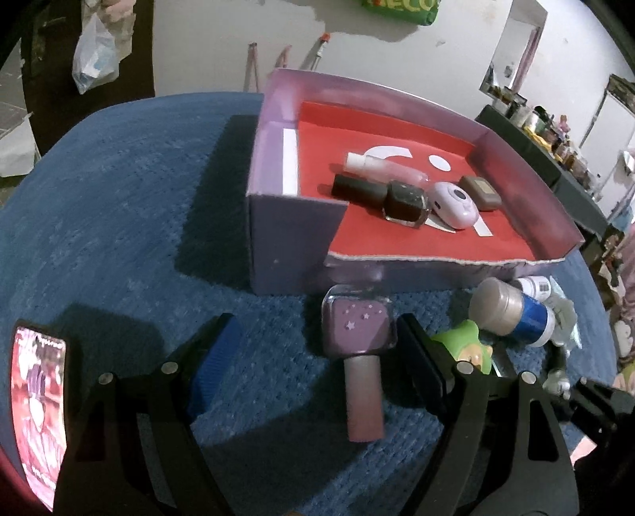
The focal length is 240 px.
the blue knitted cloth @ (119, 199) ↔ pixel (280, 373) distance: 0.18m
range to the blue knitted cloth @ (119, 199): 0.15m
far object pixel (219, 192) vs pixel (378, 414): Pixel (219, 192)
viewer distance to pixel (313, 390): 0.10m
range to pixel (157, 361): 0.09m
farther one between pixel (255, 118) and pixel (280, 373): Pixel (255, 118)
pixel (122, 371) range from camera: 0.09m
